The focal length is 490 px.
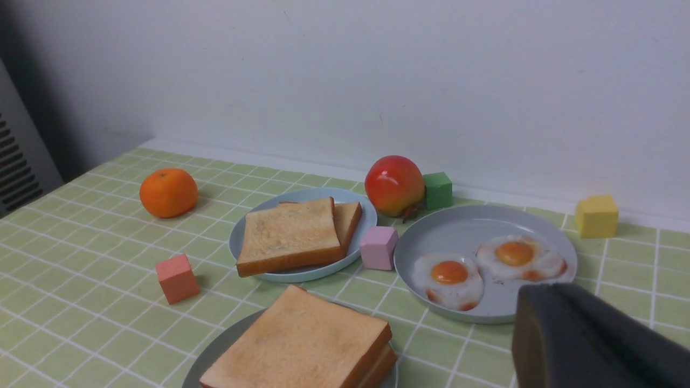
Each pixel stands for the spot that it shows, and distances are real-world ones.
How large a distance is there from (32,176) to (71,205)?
13.00 inches

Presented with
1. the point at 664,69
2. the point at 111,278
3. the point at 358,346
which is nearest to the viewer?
the point at 358,346

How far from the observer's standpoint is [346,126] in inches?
28.98

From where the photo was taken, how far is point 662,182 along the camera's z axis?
0.55m

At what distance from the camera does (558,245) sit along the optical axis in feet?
1.75

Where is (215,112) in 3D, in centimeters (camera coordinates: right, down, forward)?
(-24.8, -15.9, 86.8)

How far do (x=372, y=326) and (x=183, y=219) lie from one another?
1.355ft

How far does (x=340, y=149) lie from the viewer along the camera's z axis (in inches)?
30.17

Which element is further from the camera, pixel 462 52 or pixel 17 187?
pixel 17 187

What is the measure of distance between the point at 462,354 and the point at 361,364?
106 mm

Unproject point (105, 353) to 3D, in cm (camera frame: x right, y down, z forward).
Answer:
(-25.5, 15.4, 50.2)

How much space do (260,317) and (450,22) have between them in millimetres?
396

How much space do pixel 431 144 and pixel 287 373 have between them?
39.6 centimetres

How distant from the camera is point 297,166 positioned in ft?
2.65

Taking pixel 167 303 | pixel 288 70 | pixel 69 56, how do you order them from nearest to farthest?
pixel 167 303 → pixel 288 70 → pixel 69 56

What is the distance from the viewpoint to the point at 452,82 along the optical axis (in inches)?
24.25

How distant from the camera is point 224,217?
700 mm

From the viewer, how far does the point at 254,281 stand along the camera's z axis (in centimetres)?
56.7

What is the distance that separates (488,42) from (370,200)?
0.23 meters

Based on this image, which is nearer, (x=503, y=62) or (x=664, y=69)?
(x=664, y=69)

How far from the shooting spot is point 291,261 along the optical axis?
542 millimetres

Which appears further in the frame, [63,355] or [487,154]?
[487,154]

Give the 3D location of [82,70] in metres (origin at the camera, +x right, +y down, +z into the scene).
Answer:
(-0.554, -0.268, 0.998)
